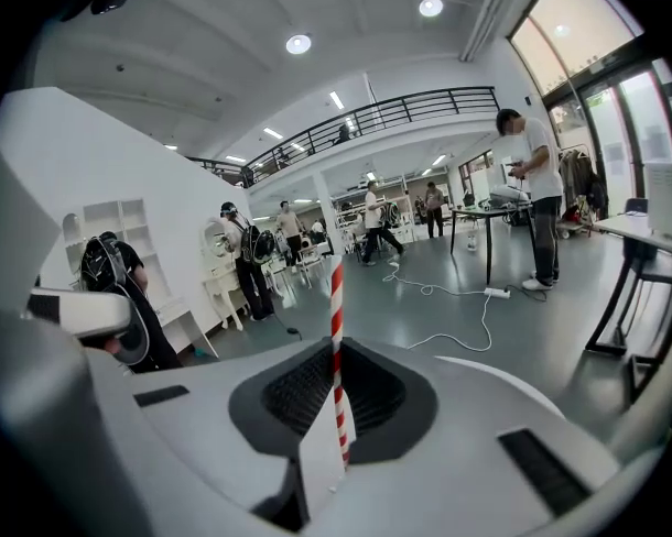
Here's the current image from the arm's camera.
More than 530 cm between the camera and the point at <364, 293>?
no
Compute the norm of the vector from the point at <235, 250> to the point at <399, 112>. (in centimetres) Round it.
466 cm
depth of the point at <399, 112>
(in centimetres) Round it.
293 cm
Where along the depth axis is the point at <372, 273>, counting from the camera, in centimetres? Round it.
274 cm
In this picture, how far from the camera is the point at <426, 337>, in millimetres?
1115 mm
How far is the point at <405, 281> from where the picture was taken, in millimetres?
2095 mm
